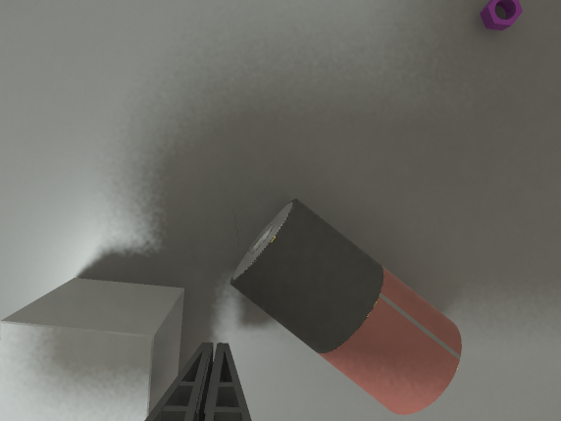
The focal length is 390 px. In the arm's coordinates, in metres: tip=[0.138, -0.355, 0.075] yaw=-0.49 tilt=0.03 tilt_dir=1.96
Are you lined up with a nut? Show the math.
Nut: at (510, 10)
Where the gripper would land: (223, 328)
Offset right in the image ≈ 0.093 m
Offset up in the image ≈ 0.110 m
Image right, in the arm's axes = (cos(yaw), sin(yaw)) = (cos(-0.49), sin(-0.49)) = (0.882, -0.471)
Image up, in the arm's axes = (-sin(yaw), cos(yaw)) = (0.471, 0.882)
Move = offset right · image right + offset up · image up = 0.093 · (0.882, -0.471) + 0.110 · (0.471, 0.882) = (0.134, 0.053) m
Target = tip + move = (0.138, -0.355) + (0.134, 0.053) = (0.272, -0.302) m
Distance to move = √(0.134² + 0.053²) = 0.144 m
Lined up (within 0.02 m)? 0.144 ≥ 0.02, so no
